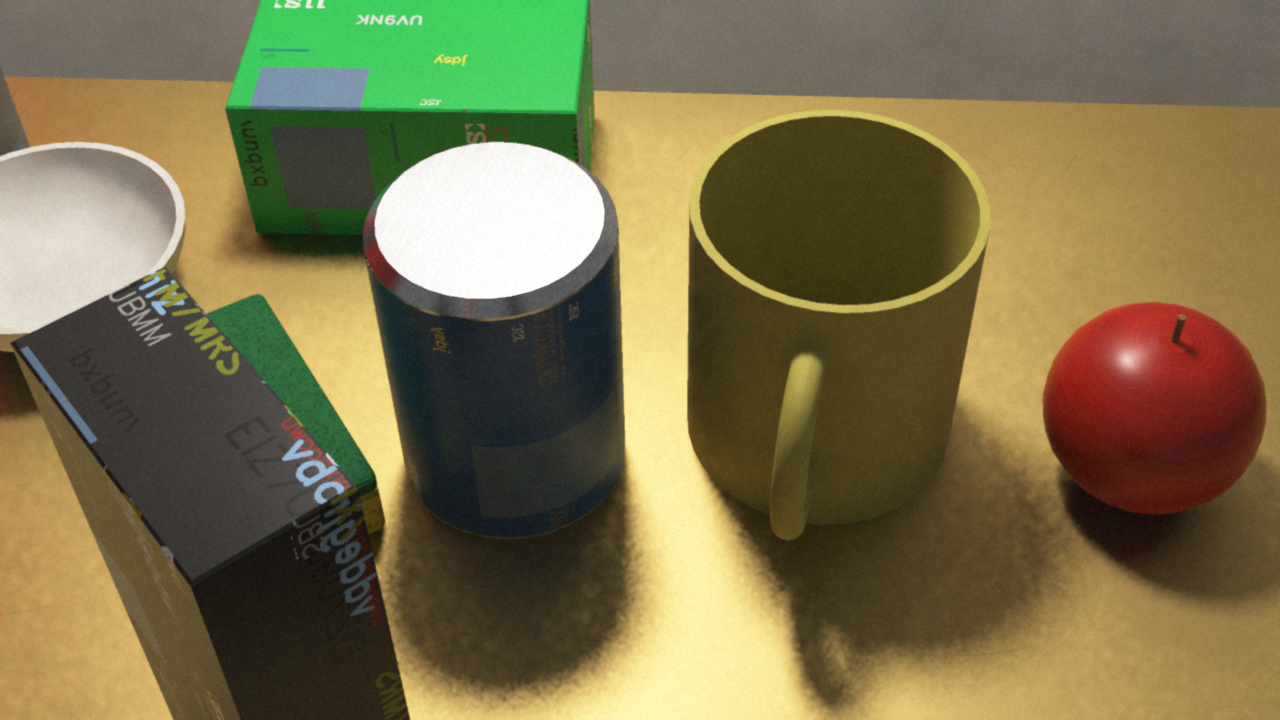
[request] Depth of point x=1178, y=413 from the viewer? I need it in cm.
[reply] 49.4 cm
[request] Depth of the box at x=398, y=96 from the viewer? I need it in cm.
[reply] 59.1 cm
[request] Depth of the mug at x=868, y=363 from the viewer? I need it in cm.
[reply] 48.1 cm
[request] Depth of point x=538, y=135 from the viewer? I need it in cm.
[reply] 59.2 cm
